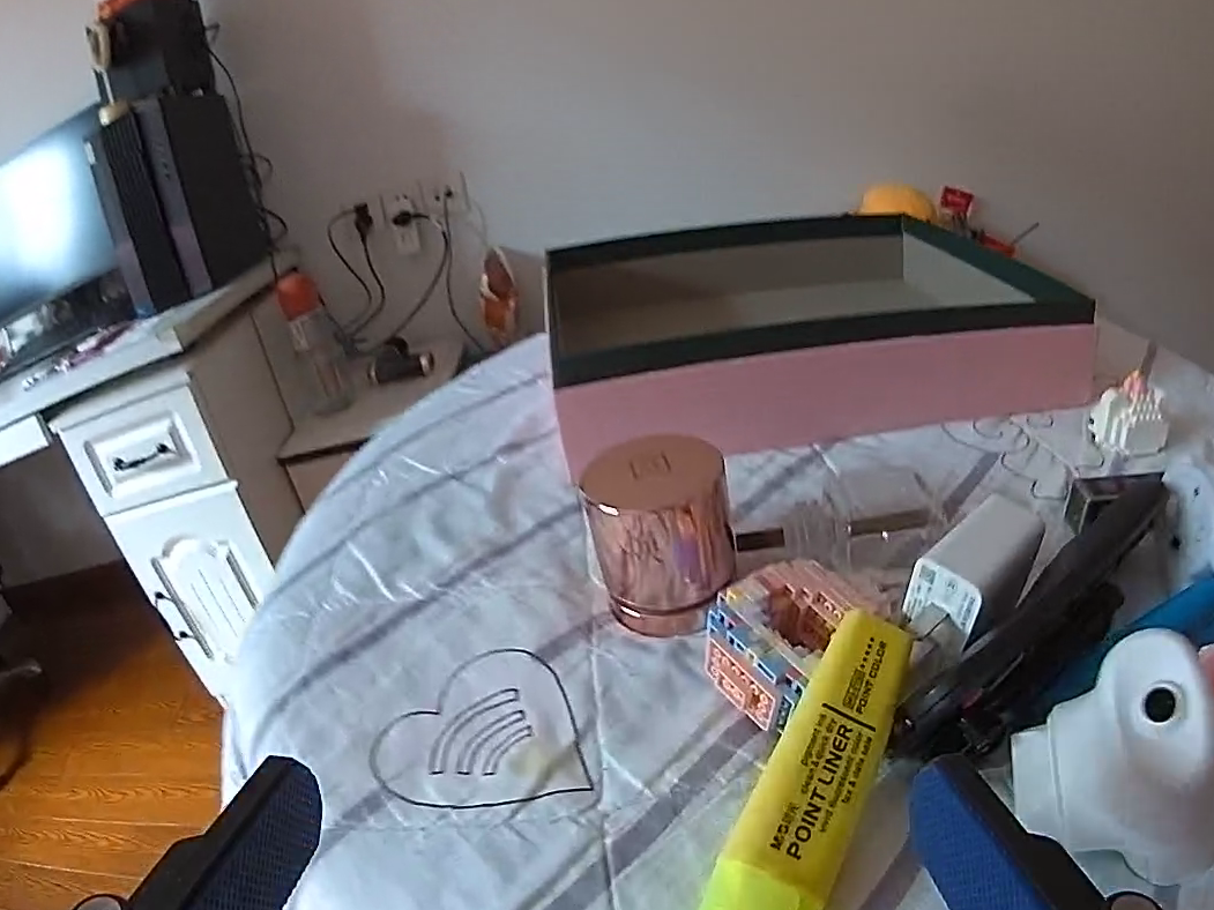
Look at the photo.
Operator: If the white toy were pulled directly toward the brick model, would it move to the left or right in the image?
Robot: left
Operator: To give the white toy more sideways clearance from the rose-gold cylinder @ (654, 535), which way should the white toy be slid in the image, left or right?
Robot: right
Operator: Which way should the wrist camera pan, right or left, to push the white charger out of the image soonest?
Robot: left
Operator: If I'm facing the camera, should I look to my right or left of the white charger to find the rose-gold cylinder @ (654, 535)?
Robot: right
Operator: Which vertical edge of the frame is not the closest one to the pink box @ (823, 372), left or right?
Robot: left
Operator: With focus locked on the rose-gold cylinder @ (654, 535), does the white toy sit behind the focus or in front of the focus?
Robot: in front of the focus
